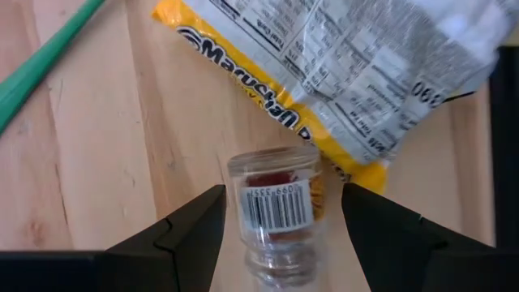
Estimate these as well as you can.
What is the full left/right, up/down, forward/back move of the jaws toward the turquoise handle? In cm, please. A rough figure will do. Left by 13 cm, up by 4 cm, forward by 4 cm.
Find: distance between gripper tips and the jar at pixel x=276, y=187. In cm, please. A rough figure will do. 1 cm.
